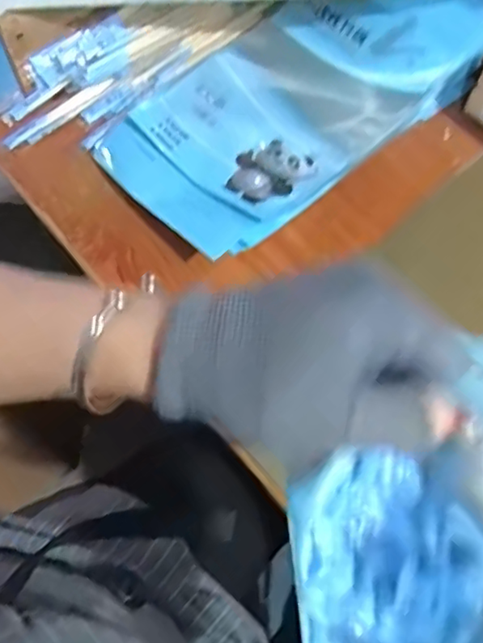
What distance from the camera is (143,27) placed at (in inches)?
24.34

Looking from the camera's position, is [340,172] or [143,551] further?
[340,172]

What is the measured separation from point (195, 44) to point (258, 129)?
0.439ft

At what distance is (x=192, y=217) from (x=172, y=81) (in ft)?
0.579

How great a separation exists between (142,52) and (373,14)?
0.252 metres

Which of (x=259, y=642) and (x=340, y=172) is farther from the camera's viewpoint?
(x=340, y=172)

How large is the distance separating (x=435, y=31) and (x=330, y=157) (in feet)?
0.596

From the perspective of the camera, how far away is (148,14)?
0.618 meters

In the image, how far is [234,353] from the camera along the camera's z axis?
0.204m

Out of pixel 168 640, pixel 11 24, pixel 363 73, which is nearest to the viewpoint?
pixel 168 640

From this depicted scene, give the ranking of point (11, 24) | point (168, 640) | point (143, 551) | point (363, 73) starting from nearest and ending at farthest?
point (168, 640) < point (143, 551) < point (11, 24) < point (363, 73)

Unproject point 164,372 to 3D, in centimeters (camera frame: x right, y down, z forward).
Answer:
(-2.7, 1.8, 20.8)

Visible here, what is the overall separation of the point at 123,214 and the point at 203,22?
0.249 meters

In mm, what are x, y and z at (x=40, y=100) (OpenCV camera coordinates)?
(-217, -238, 618)

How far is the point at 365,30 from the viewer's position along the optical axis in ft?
2.044

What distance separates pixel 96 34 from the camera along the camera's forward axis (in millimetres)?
608

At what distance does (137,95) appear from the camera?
62.6 centimetres

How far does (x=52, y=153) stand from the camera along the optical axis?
1.981ft

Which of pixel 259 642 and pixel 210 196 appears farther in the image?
pixel 210 196

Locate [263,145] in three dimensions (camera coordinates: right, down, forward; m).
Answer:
(0.022, -0.181, 0.591)

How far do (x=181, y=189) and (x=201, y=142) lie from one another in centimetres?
5.9

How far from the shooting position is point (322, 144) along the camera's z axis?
23.32 inches

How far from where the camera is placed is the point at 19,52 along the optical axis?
587 mm
